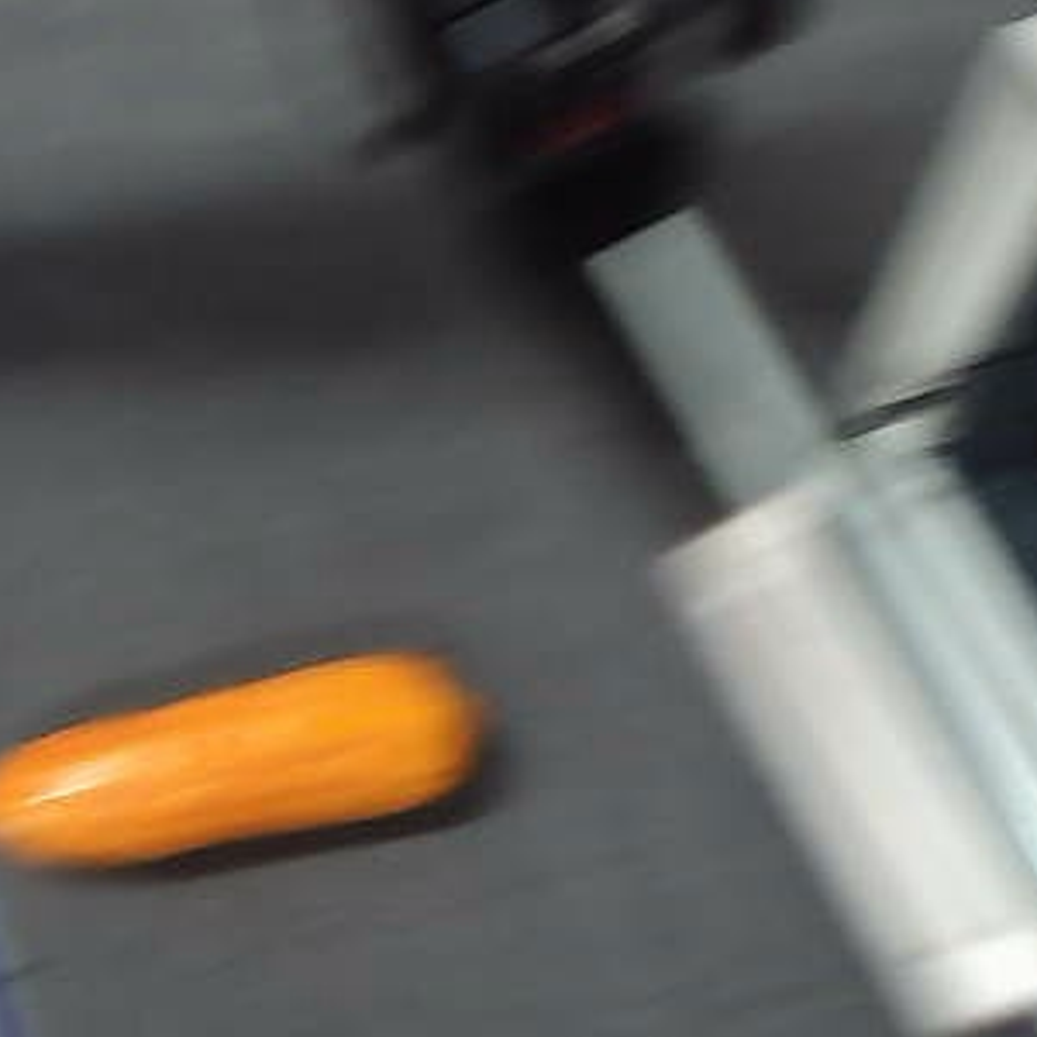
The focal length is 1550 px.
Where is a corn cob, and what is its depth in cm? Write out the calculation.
Pixel: (222, 766)
Edge pixels: (205, 693), (233, 846)
Span in the image = √((233 − 205)² + (846 − 693)²) = 156 px
Physical span ≈ 4.3 cm
Depth = focal length × physical span / span in the image = 1550 × 4.3 / 156 = 42.7 cm
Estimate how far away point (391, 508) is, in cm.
51.6
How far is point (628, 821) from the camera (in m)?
0.482
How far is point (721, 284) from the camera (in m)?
0.589
